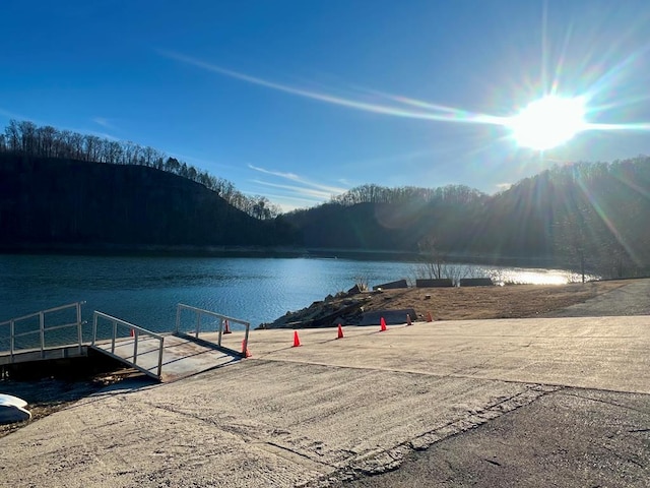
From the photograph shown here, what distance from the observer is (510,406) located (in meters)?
4.67

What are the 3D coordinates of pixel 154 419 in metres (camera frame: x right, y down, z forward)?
(-2.18, 2.24, 5.78)

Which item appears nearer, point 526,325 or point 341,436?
point 341,436

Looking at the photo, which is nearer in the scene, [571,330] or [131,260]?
[571,330]

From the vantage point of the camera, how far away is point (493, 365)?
668 centimetres

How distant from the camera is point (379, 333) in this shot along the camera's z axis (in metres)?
13.1

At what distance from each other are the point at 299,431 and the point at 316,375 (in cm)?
252

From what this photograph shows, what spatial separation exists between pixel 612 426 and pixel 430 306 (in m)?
16.7

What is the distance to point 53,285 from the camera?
41188 millimetres

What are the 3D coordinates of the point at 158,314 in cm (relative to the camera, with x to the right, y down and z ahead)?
(-1055, 448, 2867)

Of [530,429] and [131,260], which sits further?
[131,260]

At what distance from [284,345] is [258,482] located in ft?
26.8

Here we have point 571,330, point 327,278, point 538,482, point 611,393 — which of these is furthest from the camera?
point 327,278

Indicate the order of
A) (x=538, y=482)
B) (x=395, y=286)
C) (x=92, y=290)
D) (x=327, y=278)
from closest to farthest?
(x=538, y=482) → (x=395, y=286) → (x=92, y=290) → (x=327, y=278)

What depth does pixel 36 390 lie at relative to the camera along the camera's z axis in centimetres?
966

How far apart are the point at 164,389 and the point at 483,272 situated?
52300 millimetres

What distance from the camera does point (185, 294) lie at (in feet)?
128

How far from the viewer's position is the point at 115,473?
404cm

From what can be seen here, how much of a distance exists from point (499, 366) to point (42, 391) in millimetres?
9083

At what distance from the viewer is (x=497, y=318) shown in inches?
610

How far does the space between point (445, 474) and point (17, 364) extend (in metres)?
11.8

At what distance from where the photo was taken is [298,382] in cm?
686

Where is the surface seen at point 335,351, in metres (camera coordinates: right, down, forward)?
(0.23, 2.34, 9.87)
